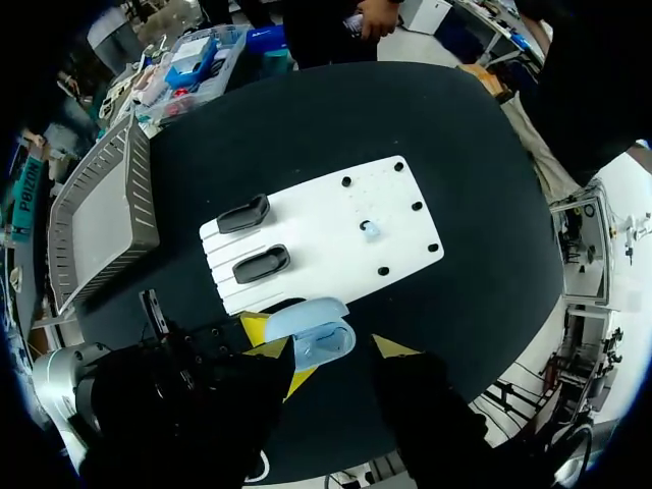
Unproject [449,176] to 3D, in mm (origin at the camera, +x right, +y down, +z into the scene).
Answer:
(193, -128, 293)

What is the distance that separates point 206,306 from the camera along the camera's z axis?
0.803 feet

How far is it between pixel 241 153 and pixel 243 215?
0.11 metres

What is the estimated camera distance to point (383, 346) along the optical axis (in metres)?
0.09

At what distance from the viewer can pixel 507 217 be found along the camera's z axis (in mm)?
306

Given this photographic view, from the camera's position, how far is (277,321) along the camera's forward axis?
11.3 centimetres

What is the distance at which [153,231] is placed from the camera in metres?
0.23

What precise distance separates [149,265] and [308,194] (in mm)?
261

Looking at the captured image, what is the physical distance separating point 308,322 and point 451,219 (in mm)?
280

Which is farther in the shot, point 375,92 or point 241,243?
point 375,92

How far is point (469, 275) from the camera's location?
28.8 centimetres

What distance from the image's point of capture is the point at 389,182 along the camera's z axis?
0.27 metres

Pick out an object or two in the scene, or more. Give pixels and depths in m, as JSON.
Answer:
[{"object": "white board", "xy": [336, 219], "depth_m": 0.261}, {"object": "pale blue case", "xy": [321, 334], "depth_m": 0.118}, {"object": "small pale earbud", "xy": [369, 230], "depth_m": 0.235}]

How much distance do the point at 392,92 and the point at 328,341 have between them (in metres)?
0.40

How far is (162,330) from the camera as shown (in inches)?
4.13

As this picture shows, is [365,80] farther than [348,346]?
Yes

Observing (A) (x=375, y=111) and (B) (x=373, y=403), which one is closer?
(B) (x=373, y=403)

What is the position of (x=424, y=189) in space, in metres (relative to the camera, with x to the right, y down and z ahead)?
(0.138, -0.097, 0.285)
